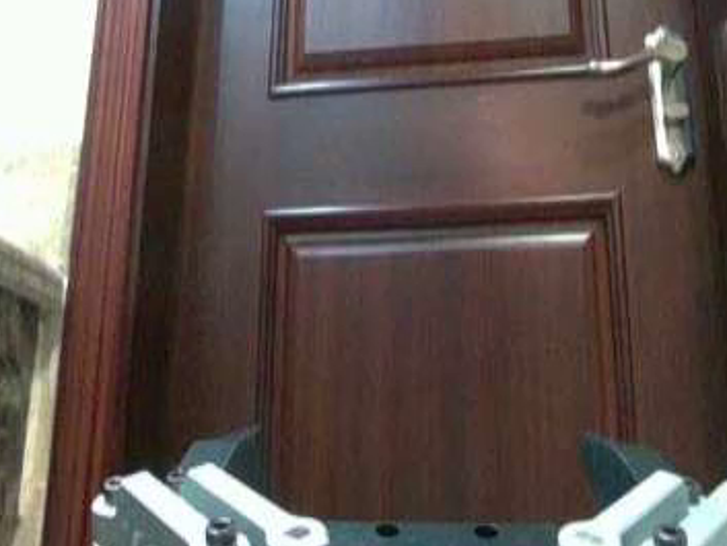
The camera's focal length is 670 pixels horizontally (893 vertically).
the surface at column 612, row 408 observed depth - 787 mm
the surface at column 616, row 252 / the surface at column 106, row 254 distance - 619 mm
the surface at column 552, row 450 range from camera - 791 mm
